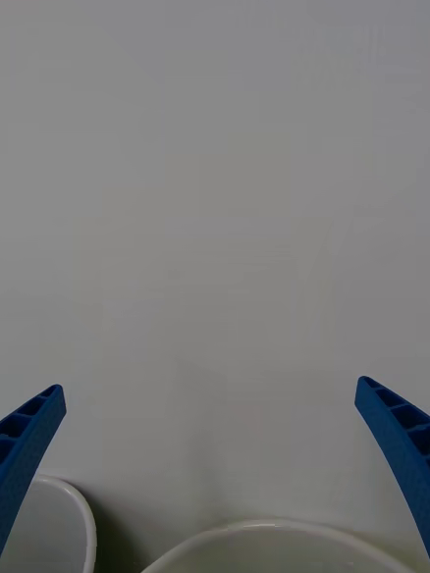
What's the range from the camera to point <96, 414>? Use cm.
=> 27.6 cm
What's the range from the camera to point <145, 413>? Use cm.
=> 25.7 cm
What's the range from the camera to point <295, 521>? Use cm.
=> 23.8 cm
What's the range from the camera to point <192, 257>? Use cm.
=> 21.6 cm
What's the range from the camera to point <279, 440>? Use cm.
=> 22.5 cm
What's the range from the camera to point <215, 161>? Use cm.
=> 20.2 cm
